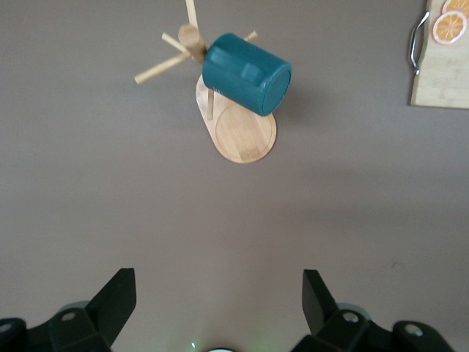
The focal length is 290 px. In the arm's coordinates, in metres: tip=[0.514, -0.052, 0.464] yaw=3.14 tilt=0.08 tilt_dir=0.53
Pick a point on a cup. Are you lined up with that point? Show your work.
Cup: pixel (245, 64)
Where the gripper would land: (246, 180)
Offset right in the picture ≈ 0.011 m
Offset up in the picture ≈ 0.176 m
Picture right, in the arm's axes = (cos(yaw), sin(yaw)) = (cos(3.14), sin(3.14)) = (-1.000, 0.002)
Picture up, in the arm's axes = (-sin(yaw), cos(yaw)) = (-0.002, -1.000)
Move = offset right × picture right + offset up × picture up = 0.011 × (-1.000, 0.002) + 0.176 × (-0.002, -1.000) = (-0.011, -0.176) m
New position = tip + move = (0.514, -0.052) + (-0.011, -0.176) = (0.503, -0.228) m
Length of the move = √((-0.011)² + (-0.176)²) = 0.176 m
Lined up (within 0.02 m)? 0.176 ≥ 0.02, so no
